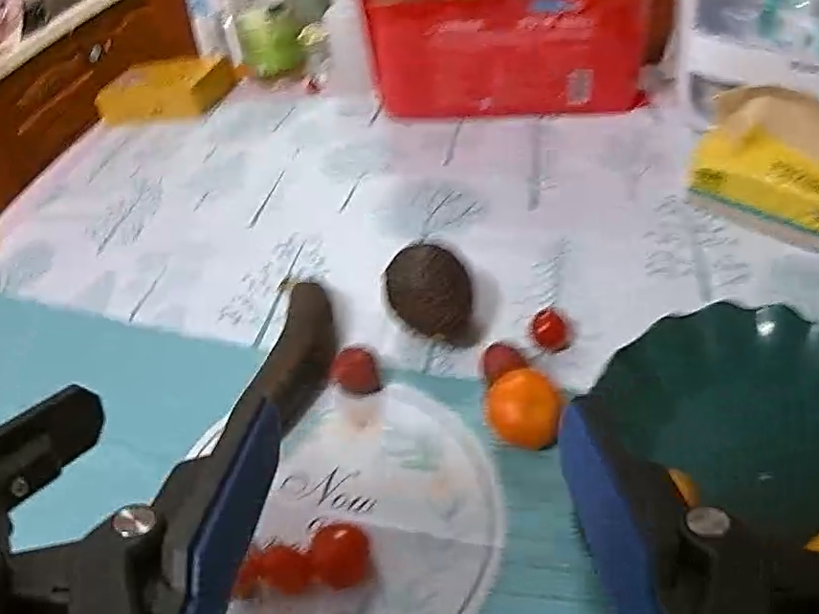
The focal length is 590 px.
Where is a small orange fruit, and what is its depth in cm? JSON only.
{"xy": [524, 404], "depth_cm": 30.8}
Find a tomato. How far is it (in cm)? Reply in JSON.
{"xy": [339, 546], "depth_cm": 26.7}
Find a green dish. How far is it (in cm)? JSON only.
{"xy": [790, 429], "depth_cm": 29.4}
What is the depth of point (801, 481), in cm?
26.8
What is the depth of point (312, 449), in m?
0.341
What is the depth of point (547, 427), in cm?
30.6
